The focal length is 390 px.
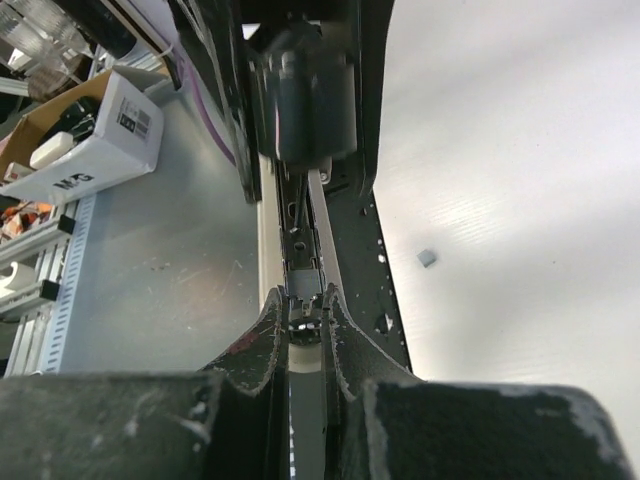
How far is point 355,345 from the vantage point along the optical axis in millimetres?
90

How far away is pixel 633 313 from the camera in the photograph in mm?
275

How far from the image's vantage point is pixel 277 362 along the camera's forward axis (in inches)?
3.14

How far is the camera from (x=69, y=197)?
65.6 cm

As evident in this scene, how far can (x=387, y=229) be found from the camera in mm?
392

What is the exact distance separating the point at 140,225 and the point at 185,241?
0.352ft

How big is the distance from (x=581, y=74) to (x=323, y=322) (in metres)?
0.402

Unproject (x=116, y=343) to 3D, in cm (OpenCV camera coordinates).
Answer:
(-25.9, 12.7, 49.4)

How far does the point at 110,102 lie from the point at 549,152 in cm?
56.6

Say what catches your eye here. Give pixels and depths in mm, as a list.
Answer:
- small grey block [427,258]: 358 mm
- silver rail [305,251]: 144 mm

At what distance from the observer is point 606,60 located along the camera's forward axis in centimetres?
36.2

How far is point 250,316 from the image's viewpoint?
42.0cm

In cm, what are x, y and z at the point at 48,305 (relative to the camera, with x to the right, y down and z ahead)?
(-41.3, 9.5, 58.9)

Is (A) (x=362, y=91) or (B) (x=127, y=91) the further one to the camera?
(B) (x=127, y=91)

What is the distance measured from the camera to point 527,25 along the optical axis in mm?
418

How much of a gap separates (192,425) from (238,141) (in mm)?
86

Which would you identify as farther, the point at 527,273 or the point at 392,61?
the point at 392,61
